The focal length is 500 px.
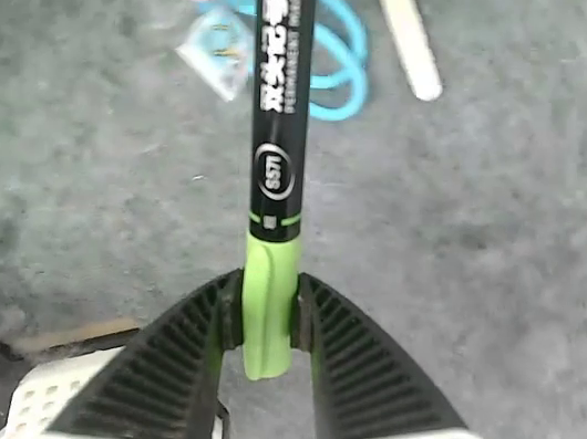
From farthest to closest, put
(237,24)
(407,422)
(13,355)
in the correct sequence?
(13,355) → (237,24) → (407,422)

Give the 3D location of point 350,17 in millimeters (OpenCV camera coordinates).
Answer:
(25, -87, 214)

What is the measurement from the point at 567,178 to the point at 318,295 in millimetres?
177

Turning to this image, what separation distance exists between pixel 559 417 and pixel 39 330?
0.28m

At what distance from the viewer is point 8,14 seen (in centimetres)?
20.8

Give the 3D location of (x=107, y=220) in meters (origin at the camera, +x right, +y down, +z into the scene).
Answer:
(-0.086, 0.000, 0.234)

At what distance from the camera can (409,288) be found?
252mm

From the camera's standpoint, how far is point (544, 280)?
0.837 ft

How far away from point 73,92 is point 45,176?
40 millimetres

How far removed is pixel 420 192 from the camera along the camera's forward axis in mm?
239

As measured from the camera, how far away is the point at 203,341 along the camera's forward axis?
10.6 centimetres

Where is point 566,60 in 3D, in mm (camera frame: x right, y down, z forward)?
(125, -73, 225)

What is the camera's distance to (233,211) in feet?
0.77

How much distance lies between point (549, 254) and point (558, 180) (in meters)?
0.04

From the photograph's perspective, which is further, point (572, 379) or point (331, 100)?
point (572, 379)

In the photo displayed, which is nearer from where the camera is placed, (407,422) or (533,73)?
(407,422)

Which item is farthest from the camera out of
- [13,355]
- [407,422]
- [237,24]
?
[13,355]

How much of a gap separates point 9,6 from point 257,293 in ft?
0.57

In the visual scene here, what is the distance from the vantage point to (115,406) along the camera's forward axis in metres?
0.09

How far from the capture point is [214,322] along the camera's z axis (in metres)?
0.11

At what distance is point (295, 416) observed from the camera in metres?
0.27

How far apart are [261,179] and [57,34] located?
5.93 inches

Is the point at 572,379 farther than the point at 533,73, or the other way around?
the point at 572,379
